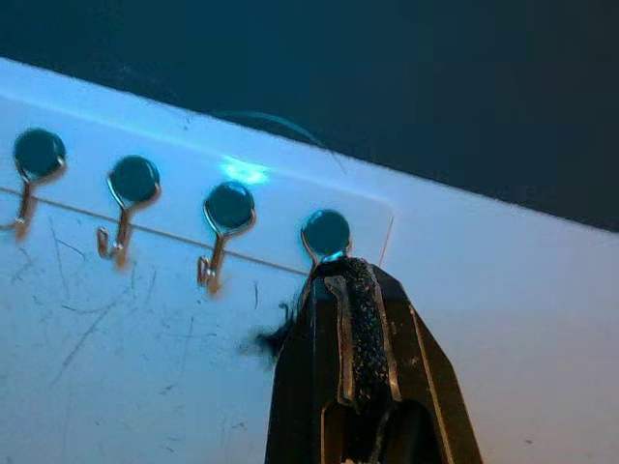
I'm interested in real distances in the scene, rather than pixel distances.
The direct distance between pixel column 77, row 343 and pixel column 17, row 89 works out to 4 in.
The depth of pixel column 599, row 218 is 6 in.
The distance from the camera to pixel column 77, row 343 comes out to 6 in.
